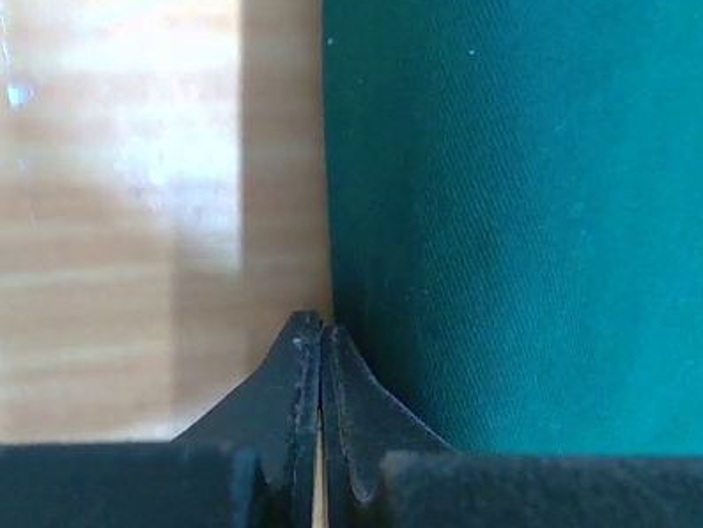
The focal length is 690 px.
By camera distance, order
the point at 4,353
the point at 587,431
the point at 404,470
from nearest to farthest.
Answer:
1. the point at 404,470
2. the point at 4,353
3. the point at 587,431

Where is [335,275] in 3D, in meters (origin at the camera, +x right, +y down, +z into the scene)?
(-0.003, 0.002, 0.144)

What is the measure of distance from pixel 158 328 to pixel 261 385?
0.132 ft

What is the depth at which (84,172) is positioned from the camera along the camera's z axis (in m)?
0.120

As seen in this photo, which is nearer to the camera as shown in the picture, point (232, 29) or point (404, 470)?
point (404, 470)

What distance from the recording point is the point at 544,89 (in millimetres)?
130

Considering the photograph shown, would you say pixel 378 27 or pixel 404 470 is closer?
pixel 404 470

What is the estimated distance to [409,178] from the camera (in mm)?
130

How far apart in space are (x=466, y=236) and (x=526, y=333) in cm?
2.5

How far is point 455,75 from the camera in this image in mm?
125

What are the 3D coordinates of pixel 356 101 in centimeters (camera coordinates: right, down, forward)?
(0.1, -3.1, 13.0)

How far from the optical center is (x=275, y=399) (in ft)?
0.316

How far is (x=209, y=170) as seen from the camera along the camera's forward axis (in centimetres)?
13.2

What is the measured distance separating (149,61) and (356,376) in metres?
0.066

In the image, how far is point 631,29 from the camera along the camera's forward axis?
0.443ft

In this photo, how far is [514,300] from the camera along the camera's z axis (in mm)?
138

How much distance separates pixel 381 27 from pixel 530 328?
6.5cm

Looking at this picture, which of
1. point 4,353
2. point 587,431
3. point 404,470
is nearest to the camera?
point 404,470

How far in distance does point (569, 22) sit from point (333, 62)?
44 millimetres

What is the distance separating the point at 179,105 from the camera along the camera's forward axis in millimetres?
126

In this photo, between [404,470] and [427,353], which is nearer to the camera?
[404,470]

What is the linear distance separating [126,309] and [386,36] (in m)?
0.070

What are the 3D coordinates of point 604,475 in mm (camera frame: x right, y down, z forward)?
(12, 10, 34)
